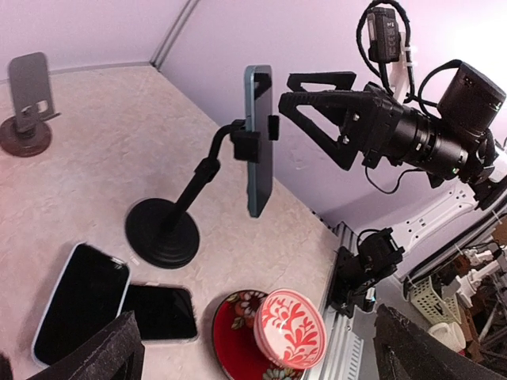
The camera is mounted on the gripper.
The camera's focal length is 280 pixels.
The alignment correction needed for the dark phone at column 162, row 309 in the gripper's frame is 10.9cm left and 17.1cm down.
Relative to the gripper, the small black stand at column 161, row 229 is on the left.
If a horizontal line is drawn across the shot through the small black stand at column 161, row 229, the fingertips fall below it.
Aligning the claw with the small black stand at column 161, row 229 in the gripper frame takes 13.1cm left and 12.8cm down.
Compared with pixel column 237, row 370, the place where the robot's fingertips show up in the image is higher.
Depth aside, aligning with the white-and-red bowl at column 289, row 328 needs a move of 5.1cm right and 25.7cm down.
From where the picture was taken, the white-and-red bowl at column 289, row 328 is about 37.1cm away.
